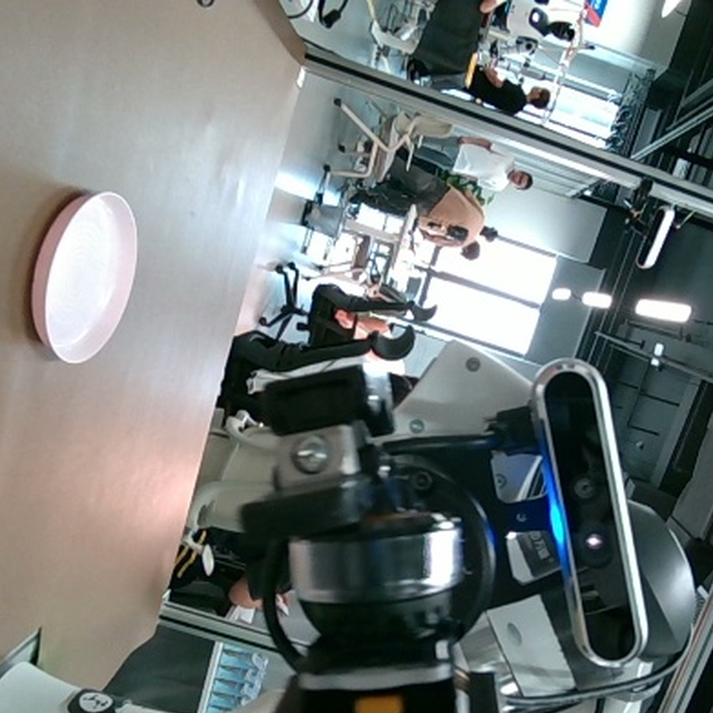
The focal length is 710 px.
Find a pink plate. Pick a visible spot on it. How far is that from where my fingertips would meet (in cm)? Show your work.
Where the fingertips would meet: pixel (397, 712), depth ≈ 16.4 cm
Pink plate: pixel (84, 268), depth ≈ 75.8 cm
Forward = object depth − fingertip depth = 75.8 − 16.4 = 59.4 cm
Right of the fingertips ≈ -37.4 cm
Down from the fingertips ≈ -25.3 cm
Straight-line distance = √(forward² + right² + down²) = √(59.4² + (-37.4)² + (-25.3)²) = 74.6 cm
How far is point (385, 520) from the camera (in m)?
0.149
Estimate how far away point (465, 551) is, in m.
0.250
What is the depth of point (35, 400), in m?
0.759
